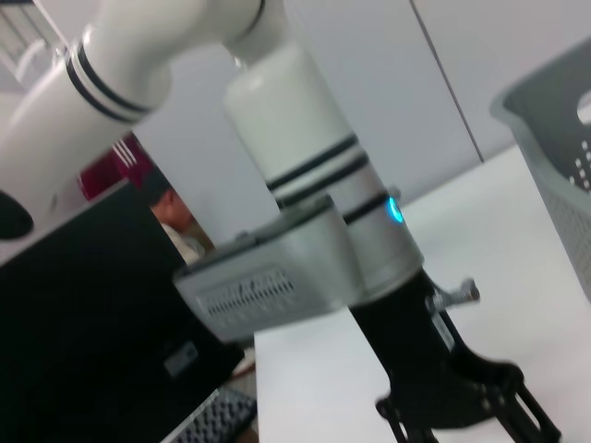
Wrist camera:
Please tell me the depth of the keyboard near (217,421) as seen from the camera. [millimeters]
About 897 mm
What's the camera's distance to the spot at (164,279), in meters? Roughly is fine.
About 0.77 m
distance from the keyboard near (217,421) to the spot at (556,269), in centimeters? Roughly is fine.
About 59 cm
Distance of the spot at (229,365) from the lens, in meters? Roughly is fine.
About 0.87 m
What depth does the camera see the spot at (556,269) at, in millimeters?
About 516 mm
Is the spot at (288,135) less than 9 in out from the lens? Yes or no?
No
